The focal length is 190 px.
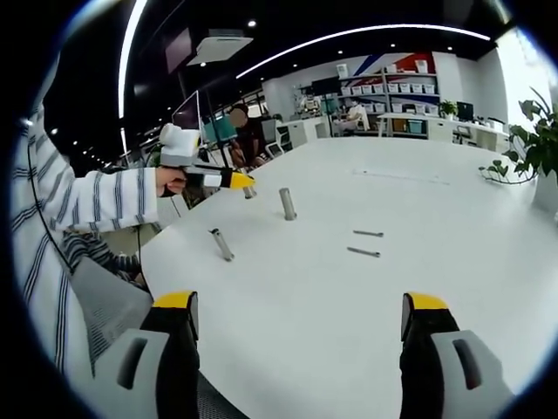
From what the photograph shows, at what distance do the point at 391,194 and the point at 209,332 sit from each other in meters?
0.432

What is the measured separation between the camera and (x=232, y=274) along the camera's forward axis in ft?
0.915

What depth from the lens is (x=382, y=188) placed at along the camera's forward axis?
1.333 feet

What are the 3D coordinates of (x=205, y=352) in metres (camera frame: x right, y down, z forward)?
(-0.106, 0.171, 0.163)

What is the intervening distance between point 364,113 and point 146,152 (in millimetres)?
6104

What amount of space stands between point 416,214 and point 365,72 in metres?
5.654

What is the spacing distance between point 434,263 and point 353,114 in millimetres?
4564

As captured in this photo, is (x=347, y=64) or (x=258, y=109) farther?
(x=258, y=109)

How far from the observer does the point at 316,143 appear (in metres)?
1.034

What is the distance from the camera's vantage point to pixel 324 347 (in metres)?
0.154

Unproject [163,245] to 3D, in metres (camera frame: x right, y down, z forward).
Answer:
(-0.346, 0.087, 0.410)

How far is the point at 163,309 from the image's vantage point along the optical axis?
0.096 m

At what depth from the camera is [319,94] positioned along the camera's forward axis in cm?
336.0

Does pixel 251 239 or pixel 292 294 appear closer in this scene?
pixel 292 294

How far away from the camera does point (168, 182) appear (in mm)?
278

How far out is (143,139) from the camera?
12.461 ft

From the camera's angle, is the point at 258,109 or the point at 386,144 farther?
the point at 258,109
